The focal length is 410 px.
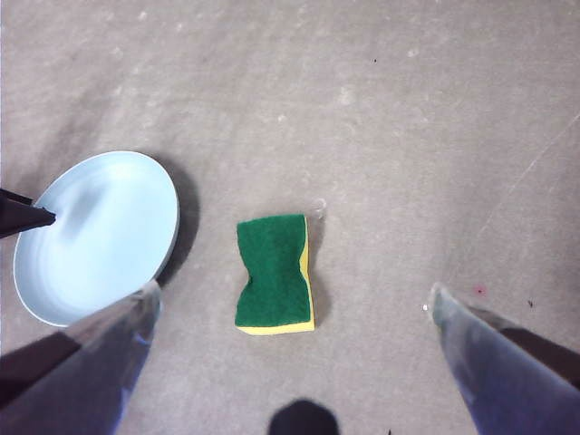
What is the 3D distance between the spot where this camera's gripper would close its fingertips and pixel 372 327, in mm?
232

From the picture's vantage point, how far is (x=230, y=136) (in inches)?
18.59

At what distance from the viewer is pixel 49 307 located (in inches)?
16.80

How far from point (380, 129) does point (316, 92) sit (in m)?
0.091

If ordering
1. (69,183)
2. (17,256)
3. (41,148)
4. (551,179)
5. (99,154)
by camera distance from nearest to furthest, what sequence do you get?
(551,179) → (17,256) → (69,183) → (99,154) → (41,148)

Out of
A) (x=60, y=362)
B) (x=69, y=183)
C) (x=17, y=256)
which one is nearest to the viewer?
(x=60, y=362)

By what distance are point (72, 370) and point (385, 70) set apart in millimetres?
442

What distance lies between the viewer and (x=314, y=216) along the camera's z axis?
0.402 meters

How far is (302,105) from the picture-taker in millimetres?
461

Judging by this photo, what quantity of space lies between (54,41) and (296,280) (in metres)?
0.588

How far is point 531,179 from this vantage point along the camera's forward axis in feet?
1.174

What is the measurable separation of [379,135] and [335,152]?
0.047m

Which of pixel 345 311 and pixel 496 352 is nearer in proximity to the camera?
pixel 496 352

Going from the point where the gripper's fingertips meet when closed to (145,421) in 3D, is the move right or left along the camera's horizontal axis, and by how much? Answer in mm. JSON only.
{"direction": "left", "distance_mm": 19}

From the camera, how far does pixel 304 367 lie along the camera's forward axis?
1.138 feet

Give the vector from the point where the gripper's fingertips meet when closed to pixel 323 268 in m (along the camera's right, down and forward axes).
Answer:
(0.024, 0.023, 0.245)

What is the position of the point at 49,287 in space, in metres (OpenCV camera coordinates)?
(-0.269, 0.078, 0.446)

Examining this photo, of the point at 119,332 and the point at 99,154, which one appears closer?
the point at 119,332

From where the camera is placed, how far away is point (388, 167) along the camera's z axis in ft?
1.315

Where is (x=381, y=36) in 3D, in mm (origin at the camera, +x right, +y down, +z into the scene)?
(96, -206, 471)

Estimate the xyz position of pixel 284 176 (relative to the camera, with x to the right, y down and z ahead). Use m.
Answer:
(-0.014, -0.042, 0.431)

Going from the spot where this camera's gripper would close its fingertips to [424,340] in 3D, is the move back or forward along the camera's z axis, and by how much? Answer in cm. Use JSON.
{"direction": "forward", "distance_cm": 19.7}

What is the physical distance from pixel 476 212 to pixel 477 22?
0.735 ft

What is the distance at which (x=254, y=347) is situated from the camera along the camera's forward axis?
0.292ft

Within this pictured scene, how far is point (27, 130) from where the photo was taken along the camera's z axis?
575mm

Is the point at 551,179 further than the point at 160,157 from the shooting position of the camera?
No

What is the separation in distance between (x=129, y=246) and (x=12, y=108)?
0.352 metres
